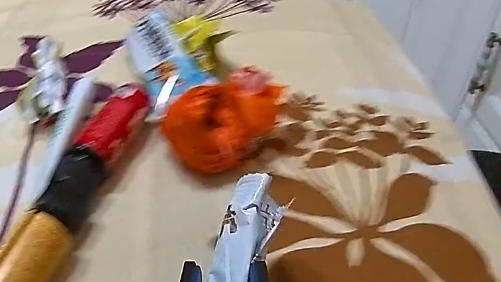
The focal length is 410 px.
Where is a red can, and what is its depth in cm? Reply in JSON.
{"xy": [123, 112], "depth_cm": 19.8}
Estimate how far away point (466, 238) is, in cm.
17.2
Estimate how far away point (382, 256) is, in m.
0.165
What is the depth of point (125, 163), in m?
0.199
